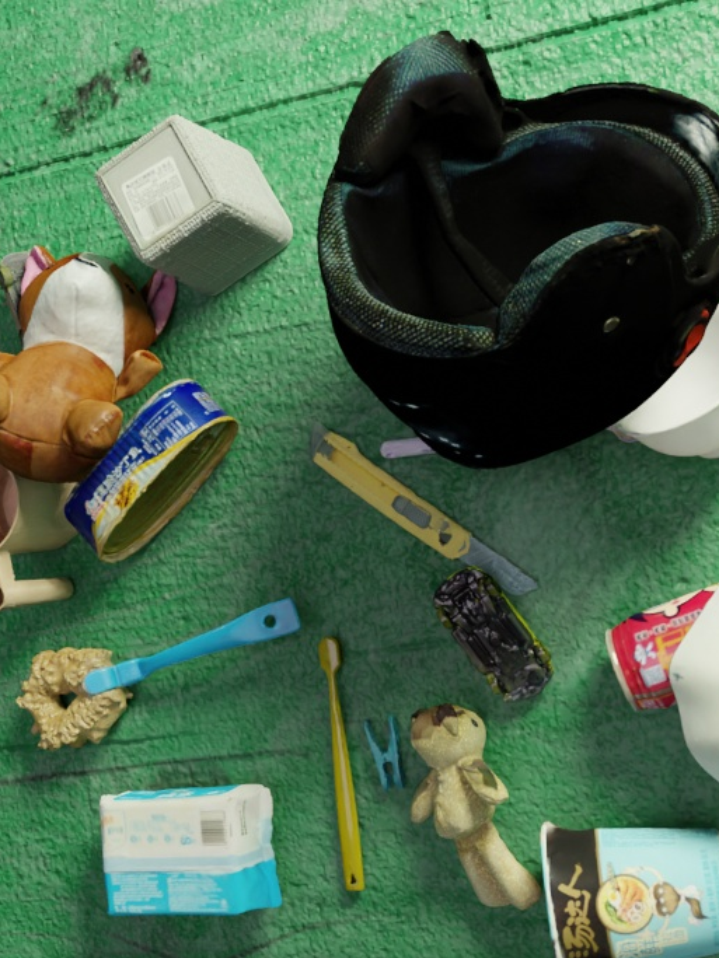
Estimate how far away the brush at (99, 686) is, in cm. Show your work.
Edge pixels: (22, 688), (300, 627)
True size across the view ≈ 21.7 cm
Size in the image = √((300 − 22)² + (688 − 627)²) = 285 px
Focal length ≈ 1290 px
Depth = focal length × true size / size in the image = 1290 × 21.7 / 285 = 98.2 cm
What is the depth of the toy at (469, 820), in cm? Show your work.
Edge pixels: (427, 707), (494, 907)
True size across the view ≈ 14.9 cm
Size in the image = √((494 − 427)² + (907 − 707)²) = 211 px
Depth = focal length × true size / size in the image = 1290 × 14.9 / 211 = 91.1 cm
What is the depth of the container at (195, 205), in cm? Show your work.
Edge pixels: (144, 134), (243, 277)
True size across the view ≈ 12.6 cm
Size in the image = √((243 − 144)² + (277 − 134)²) = 174 px
Depth = focal length × true size / size in the image = 1290 × 12.6 / 174 = 93.4 cm
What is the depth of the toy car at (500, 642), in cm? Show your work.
Edge pixels: (450, 575), (538, 694)
True size across the view ≈ 10.6 cm
Size in the image = √((538 − 450)² + (694 − 575)²) = 148 px
Depth = focal length × true size / size in the image = 1290 × 10.6 / 148 = 92.4 cm
